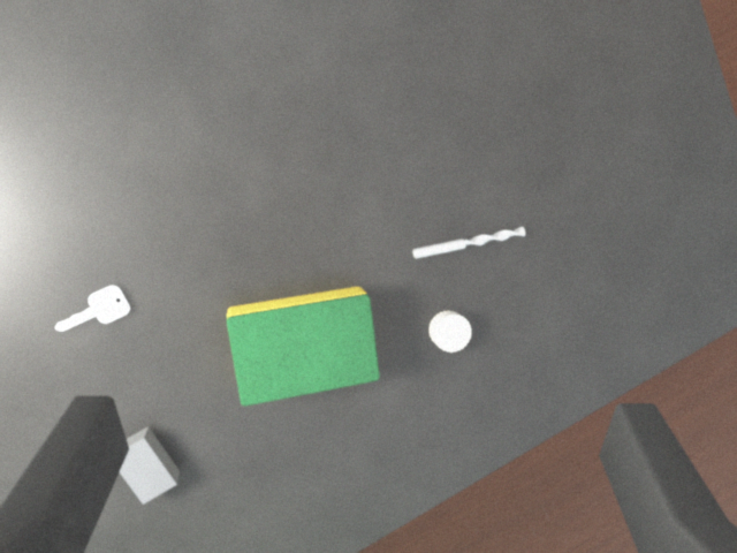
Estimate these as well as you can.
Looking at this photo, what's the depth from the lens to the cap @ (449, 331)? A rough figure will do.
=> 46 centimeters
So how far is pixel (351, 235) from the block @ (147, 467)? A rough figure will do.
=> 23 centimeters
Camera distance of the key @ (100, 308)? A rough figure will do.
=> 42 centimeters
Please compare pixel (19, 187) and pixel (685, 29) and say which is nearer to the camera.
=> pixel (19, 187)
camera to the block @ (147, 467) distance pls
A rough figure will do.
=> 43 centimeters
